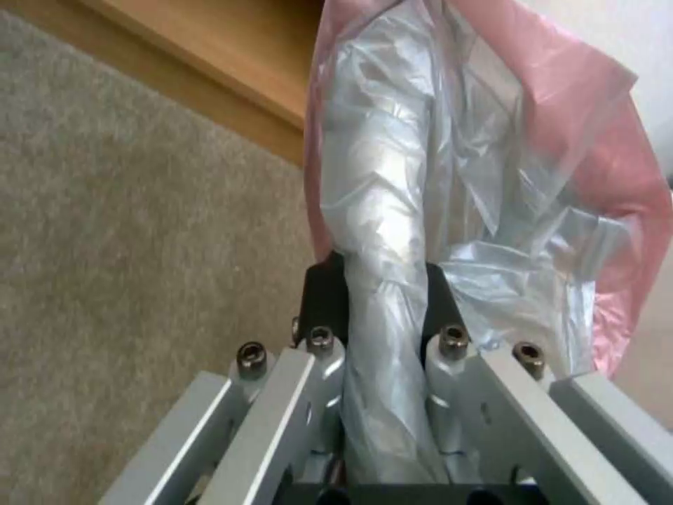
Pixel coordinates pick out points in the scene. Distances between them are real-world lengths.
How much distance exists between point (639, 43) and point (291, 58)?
0.66m

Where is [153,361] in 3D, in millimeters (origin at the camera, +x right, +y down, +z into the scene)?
(-158, 71, 293)

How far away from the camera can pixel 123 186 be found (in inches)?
13.05

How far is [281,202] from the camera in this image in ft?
1.35

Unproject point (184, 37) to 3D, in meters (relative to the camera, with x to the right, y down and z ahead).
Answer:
(-0.156, -0.164, 0.347)

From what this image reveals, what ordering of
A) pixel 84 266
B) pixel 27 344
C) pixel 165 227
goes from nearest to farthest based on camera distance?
pixel 27 344
pixel 84 266
pixel 165 227

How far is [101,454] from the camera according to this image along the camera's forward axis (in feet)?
0.84

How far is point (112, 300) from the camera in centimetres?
29.5

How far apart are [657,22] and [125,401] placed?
2.938ft

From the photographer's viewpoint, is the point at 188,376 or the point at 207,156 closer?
the point at 188,376

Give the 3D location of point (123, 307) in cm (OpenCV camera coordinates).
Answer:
(-18.6, 3.7, 29.7)

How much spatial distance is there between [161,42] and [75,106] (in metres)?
0.10

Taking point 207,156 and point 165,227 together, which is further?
point 207,156

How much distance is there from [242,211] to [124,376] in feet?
0.55

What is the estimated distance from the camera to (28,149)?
305mm

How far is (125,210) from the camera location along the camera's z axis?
32.5cm

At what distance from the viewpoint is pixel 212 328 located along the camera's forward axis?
1.070 ft

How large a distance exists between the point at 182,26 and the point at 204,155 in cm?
10.0

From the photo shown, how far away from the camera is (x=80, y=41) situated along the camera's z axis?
0.35 meters

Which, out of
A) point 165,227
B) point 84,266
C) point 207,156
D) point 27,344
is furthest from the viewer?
point 207,156

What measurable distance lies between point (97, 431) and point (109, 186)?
16.8 centimetres

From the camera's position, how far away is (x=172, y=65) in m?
0.36

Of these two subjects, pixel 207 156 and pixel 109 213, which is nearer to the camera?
pixel 109 213
